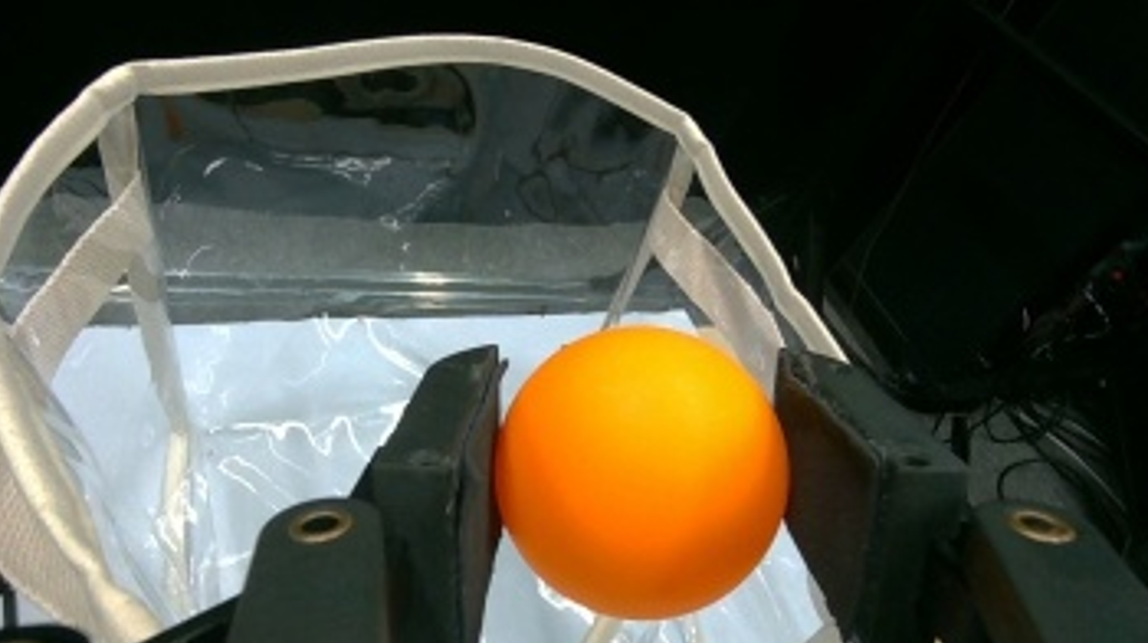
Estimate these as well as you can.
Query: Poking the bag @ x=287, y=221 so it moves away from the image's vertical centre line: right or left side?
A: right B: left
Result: A
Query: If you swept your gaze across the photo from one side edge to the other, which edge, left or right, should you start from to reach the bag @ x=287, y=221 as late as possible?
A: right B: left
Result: A
